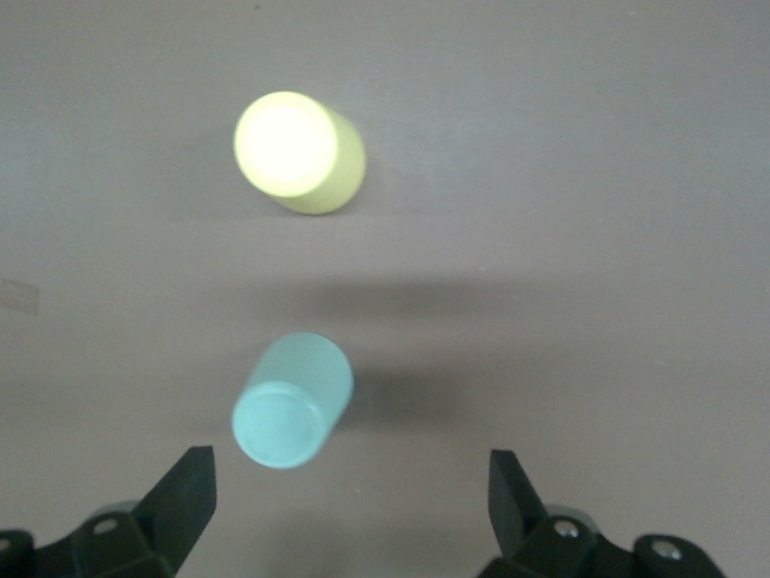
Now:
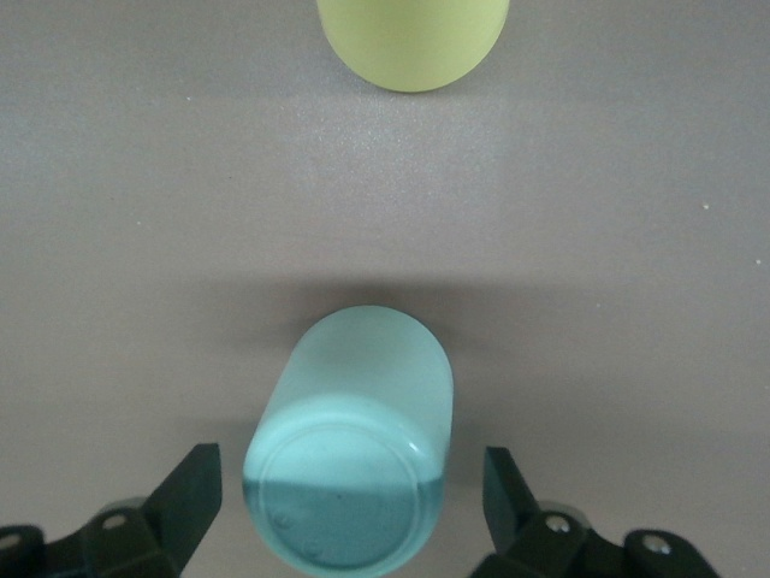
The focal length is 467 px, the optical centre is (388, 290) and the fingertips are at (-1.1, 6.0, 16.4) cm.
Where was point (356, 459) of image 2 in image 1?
[283, 410]
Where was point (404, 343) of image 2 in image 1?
[313, 352]
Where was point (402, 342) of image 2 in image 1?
[312, 351]
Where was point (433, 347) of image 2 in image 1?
[333, 351]
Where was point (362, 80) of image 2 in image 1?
[287, 209]
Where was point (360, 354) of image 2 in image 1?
[288, 361]
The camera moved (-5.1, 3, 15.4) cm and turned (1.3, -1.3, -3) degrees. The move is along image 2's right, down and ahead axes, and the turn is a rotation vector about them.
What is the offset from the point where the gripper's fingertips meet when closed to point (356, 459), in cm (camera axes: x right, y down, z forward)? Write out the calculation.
Match in image 1: (283, 410)
Lens distortion: small
With the camera's turn undone = (283, 410) rotated by (-1.3, 1.3, 3) degrees = (287, 415)
Disparity in x = 287 - 356 = -69 px
Pixels from centre = 287 - 388 = -101 px
Depth = (focal length * move right - pixels from centre * move ahead) / disparity = (467 * (-5.1) - (-101) * 15.4) / (-69) = (-2381.7 - (-1555.4)) / (-69) = -826.3 / (-69) = 12.0 cm
Right of the camera = (x - centre x) * depth / focal length = (356 - 388) * 12.0 / 467 = -0.8 cm
Down from the camera = (y - centre y) * depth / focal length = (459 - 290) * 12.0 / 467 = 4.3 cm
Offset = (right, down, depth) - fingertips = (-0.8, 4.3, 12.0) - (-1.1, 6.0, 16.4) = (0.3, -1.7, -4.4) cm
Between the fingers? no
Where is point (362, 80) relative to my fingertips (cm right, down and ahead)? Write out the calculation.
Match in image 1: (287, 209)
Lens distortion: small
With the camera's turn undone = (287, 209) rotated by (-1.3, 1.3, 3) degrees = (302, 215)
Disparity in y = 215 - 80 = 135 px
Pixels from centre = 215 - 290 = -75 px
Depth = (focal length * move down - pixels from centre * move ahead) / disparity = (467 * 3 - (-75) * 15.4) / 135 = (1401 - (-1155)) / 135 = 2556 / 135 = 18.9 cm
Right of the camera = (x - centre x) * depth / focal length = (362 - 388) * 18.9 / 467 = -1.1 cm
Down from the camera = (y - centre y) * depth / focal length = (80 - 290) * 18.9 / 467 = -8.5 cm
Offset = (right, down, depth) - fingertips = (-1.1, -8.5, 18.9) - (-1.1, 6.0, 16.4) = (0.0, -14.5, 2.5) cm
Between the fingers? no
